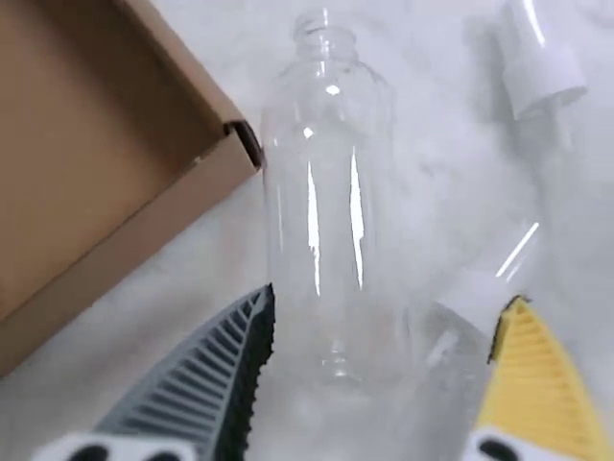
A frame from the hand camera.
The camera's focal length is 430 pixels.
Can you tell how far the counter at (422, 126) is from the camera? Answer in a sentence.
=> Its depth is about 173 millimeters.
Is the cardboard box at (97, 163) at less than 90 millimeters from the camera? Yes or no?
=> No.
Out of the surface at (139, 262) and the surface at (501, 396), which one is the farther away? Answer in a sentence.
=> The surface at (139, 262) is further away.
